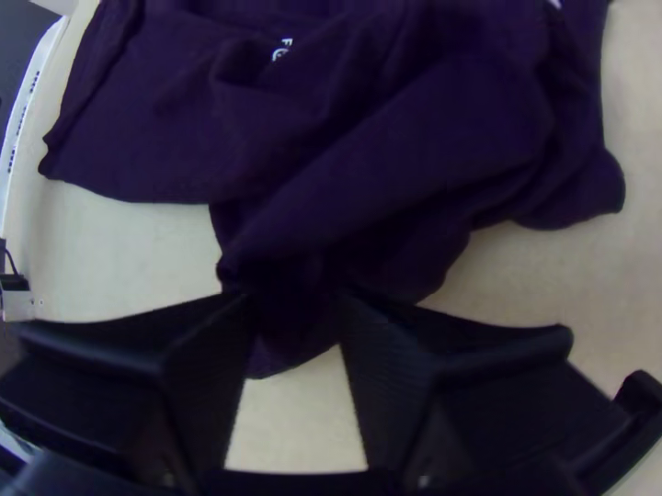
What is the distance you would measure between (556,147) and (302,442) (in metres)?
0.190

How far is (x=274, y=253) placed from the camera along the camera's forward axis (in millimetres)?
122

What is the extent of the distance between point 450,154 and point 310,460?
172mm

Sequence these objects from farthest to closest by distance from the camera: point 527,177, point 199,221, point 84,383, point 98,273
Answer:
point 98,273 > point 199,221 > point 527,177 > point 84,383

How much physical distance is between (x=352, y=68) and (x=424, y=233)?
78 mm

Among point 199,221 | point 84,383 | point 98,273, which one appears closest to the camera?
point 84,383

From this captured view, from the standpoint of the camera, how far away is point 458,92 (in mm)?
106

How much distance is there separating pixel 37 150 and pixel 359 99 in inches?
21.63

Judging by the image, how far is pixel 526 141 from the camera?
0.316 feet

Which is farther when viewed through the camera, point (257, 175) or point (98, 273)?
point (98, 273)

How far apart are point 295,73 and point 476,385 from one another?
0.150 metres

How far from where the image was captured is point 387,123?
0.365ft

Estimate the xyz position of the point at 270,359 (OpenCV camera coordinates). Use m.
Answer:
(-0.025, 0.049, 0.129)

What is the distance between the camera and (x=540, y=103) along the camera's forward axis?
3.71 inches

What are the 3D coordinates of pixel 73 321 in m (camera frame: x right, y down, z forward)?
(-0.278, 0.092, 0.255)

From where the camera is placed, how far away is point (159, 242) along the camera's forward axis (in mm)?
194

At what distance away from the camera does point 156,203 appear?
194mm

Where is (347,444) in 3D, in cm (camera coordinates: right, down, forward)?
(1.1, 10.5, 14.5)

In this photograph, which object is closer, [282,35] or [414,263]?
[414,263]

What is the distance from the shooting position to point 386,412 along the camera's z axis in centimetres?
6.3

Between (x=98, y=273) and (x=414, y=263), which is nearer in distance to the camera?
(x=414, y=263)

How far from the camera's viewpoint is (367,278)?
0.123 m

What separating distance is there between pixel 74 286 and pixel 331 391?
0.289 meters
